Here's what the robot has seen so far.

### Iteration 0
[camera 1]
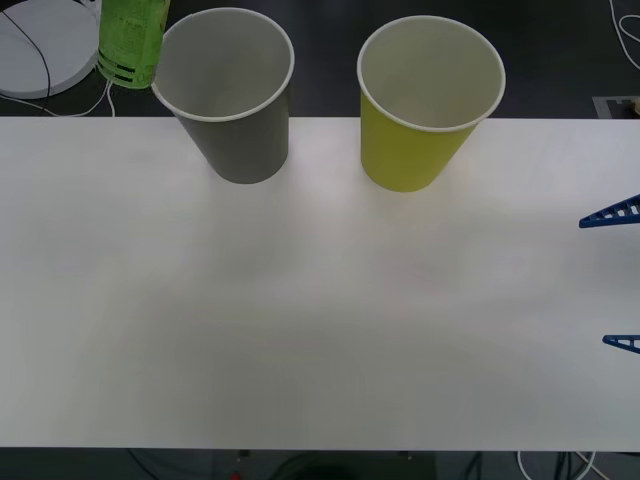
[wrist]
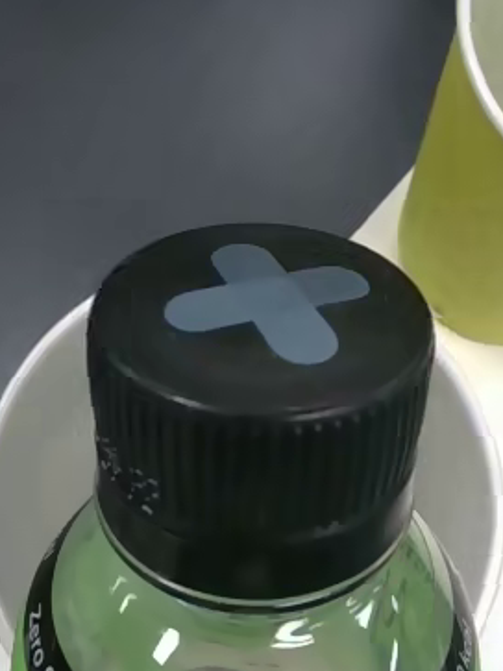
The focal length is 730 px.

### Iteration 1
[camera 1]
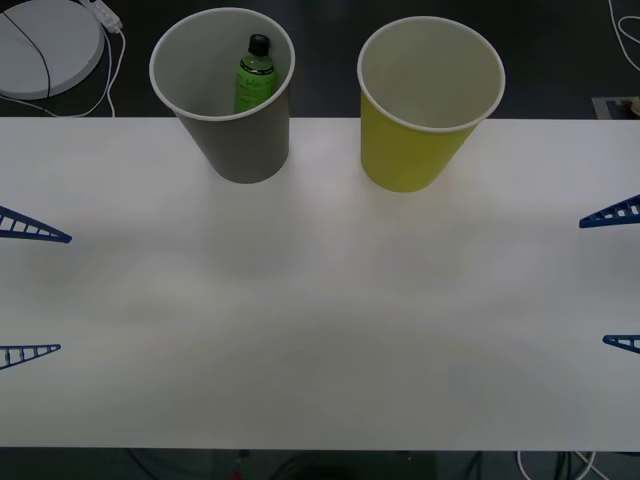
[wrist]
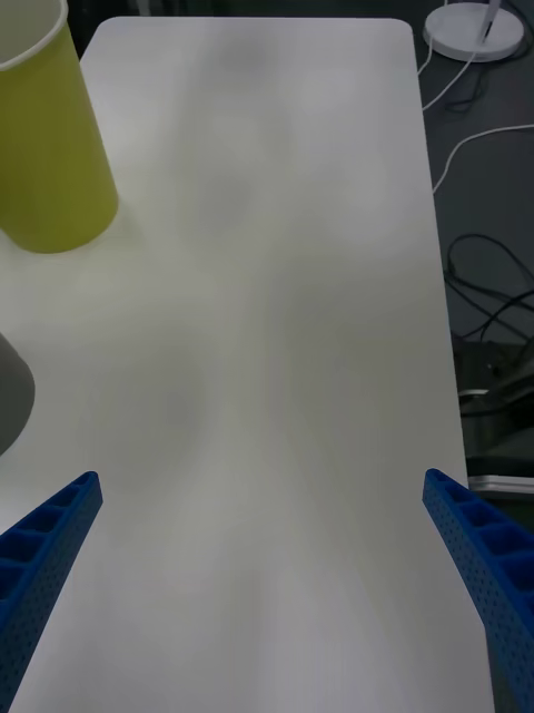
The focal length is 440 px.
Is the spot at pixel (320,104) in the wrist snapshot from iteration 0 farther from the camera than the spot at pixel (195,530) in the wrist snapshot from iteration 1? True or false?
true

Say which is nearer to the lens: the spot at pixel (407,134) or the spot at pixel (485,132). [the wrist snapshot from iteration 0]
the spot at pixel (485,132)

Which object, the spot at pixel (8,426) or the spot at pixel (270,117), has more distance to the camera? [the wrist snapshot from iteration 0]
the spot at pixel (270,117)

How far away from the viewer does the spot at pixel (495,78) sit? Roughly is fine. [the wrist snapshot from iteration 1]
roughly 195 centimetres

